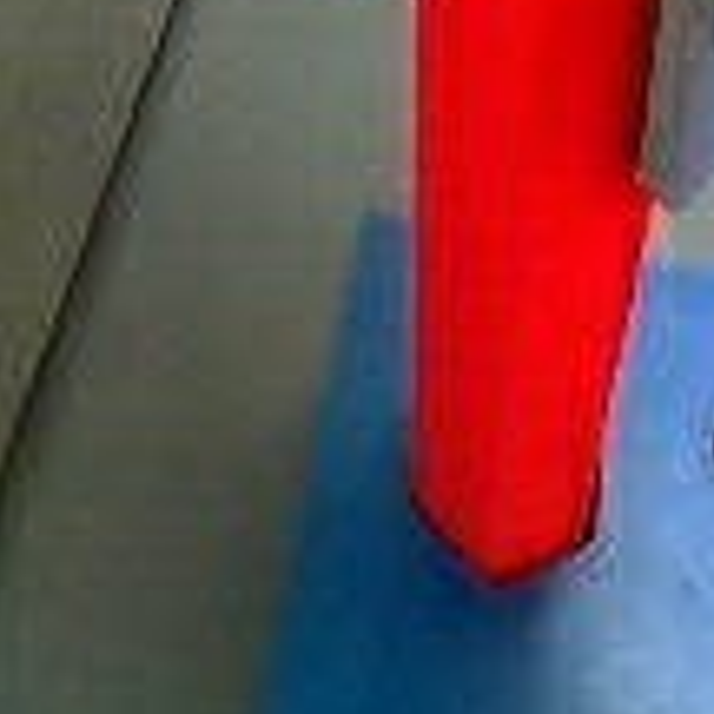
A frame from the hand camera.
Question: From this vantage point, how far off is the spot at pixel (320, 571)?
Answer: 21.4 cm

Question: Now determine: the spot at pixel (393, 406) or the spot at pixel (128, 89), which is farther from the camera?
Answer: the spot at pixel (128, 89)

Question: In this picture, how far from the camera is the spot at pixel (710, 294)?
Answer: 23.4 cm

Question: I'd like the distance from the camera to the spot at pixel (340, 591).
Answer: 21.1 cm

